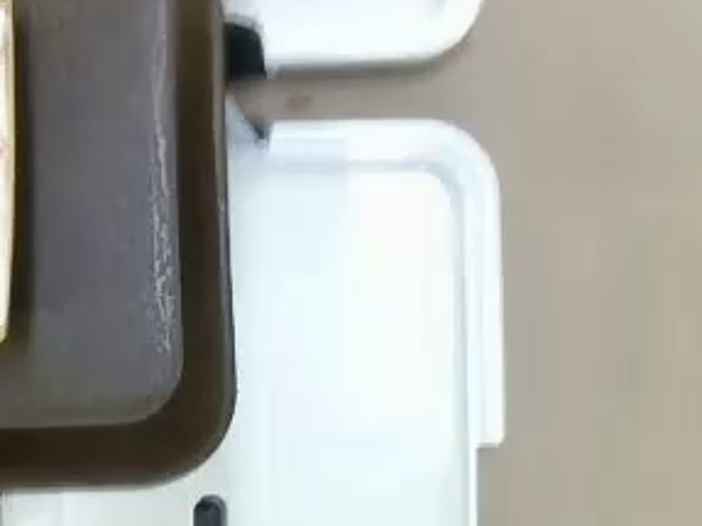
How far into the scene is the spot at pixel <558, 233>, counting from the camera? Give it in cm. 52.0 centimeters
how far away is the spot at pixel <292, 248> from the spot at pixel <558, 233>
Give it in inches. 6.2 inches
